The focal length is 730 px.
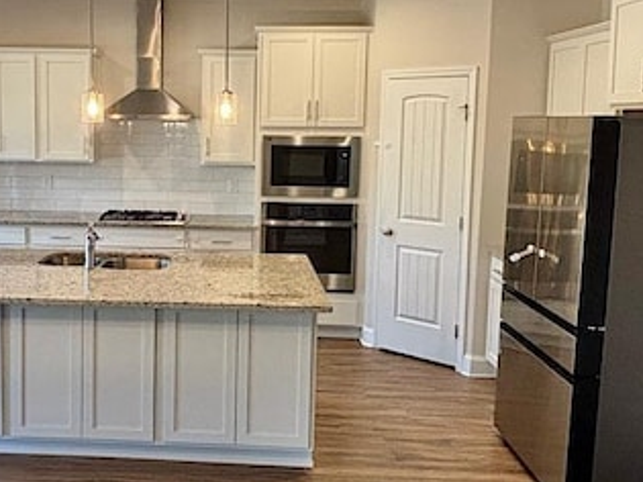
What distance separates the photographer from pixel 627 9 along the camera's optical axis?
3.62m

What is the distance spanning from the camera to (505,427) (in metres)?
4.11

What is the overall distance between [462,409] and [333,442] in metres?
0.98

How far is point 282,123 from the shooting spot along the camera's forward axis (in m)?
5.48

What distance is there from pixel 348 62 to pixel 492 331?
2142mm

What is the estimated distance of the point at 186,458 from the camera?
3633 millimetres

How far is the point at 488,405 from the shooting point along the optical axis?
4.69 m

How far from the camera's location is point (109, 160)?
5.95 metres

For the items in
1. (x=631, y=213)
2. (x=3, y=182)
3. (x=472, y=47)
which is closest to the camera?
(x=631, y=213)

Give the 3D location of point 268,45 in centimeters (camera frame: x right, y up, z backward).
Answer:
(-40, 147, -540)

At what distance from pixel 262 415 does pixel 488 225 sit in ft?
7.22

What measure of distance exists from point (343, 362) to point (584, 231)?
241 cm

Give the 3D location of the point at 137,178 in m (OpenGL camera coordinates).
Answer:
(-1.56, 0.53, -5.99)

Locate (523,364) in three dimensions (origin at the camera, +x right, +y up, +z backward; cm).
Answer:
(96, -60, -387)

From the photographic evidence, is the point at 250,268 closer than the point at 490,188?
Yes

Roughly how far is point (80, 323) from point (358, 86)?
115 inches

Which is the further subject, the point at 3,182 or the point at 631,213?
the point at 3,182

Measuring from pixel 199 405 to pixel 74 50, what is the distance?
3300 millimetres

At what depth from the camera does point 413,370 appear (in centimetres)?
522

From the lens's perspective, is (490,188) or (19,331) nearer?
(19,331)

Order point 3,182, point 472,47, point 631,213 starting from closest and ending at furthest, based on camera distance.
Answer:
point 631,213, point 472,47, point 3,182

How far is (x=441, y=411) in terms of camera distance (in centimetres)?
454

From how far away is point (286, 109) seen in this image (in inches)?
215
